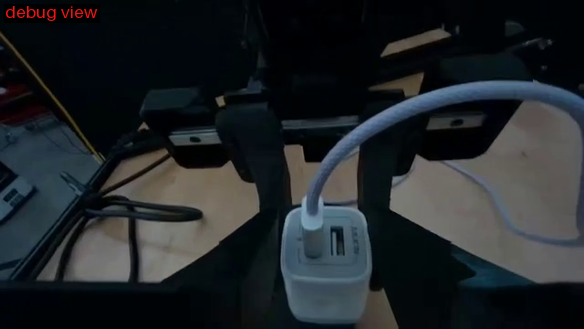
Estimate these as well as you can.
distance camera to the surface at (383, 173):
0.140 m
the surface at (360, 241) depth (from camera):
0.106 m
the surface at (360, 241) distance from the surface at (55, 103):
1.457 m
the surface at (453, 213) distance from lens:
0.278 m
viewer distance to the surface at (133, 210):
0.424 m
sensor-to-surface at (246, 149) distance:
0.146 m
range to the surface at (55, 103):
1.157 m
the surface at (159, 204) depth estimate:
0.429 m
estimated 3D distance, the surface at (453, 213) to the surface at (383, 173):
0.180 m
